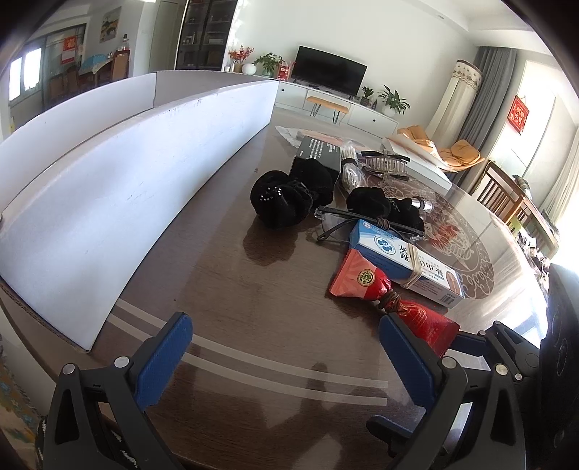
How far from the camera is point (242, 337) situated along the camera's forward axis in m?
0.13

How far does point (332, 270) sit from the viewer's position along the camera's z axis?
0.18m

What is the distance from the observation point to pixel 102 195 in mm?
81

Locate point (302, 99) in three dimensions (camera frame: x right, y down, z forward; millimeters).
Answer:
(240, -1929, 2374)

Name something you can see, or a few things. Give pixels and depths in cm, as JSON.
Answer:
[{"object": "long white cardboard box", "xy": [109, 174], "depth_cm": 8.1}, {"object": "black box", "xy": [318, 152], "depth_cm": 26.9}]

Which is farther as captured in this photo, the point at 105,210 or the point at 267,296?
the point at 267,296

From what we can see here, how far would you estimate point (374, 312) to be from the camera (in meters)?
0.17

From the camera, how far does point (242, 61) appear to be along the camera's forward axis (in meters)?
2.22

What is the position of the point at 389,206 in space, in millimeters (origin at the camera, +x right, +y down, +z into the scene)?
(119, -48, 227)

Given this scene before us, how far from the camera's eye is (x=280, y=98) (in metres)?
2.41

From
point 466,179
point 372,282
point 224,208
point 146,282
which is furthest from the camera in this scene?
point 466,179

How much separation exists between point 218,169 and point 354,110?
2841 millimetres

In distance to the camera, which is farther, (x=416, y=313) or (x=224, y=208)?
(x=224, y=208)

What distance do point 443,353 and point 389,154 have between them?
315 millimetres

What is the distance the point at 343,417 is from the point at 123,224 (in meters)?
0.18

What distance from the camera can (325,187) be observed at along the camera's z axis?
0.23m

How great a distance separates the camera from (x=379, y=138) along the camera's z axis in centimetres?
248.5

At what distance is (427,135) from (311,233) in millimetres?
3136
